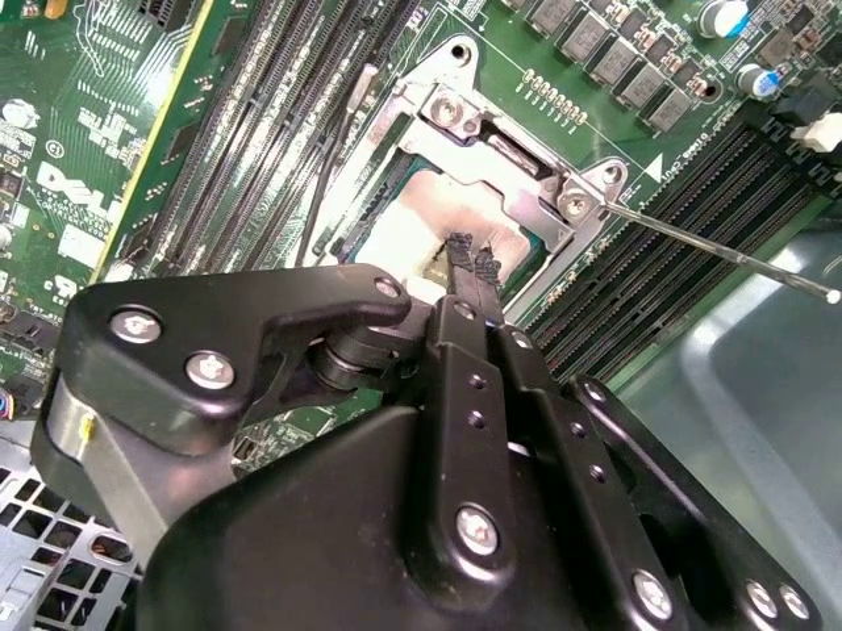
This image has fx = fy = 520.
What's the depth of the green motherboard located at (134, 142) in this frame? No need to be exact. roughly 15 cm
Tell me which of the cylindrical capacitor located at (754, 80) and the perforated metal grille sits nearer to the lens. the cylindrical capacitor
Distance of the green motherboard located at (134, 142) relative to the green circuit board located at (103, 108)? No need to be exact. roughly 1 cm
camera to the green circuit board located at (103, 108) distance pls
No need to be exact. roughly 14 cm
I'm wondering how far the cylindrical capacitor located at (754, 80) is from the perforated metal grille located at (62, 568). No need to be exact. roughly 30 cm
